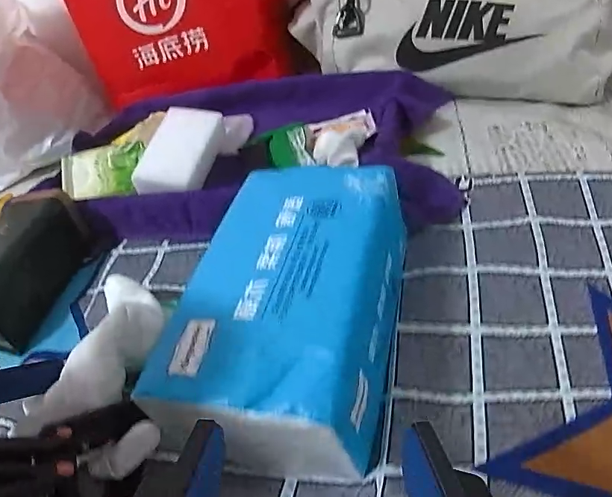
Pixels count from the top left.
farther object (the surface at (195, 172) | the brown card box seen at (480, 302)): Not in this picture.
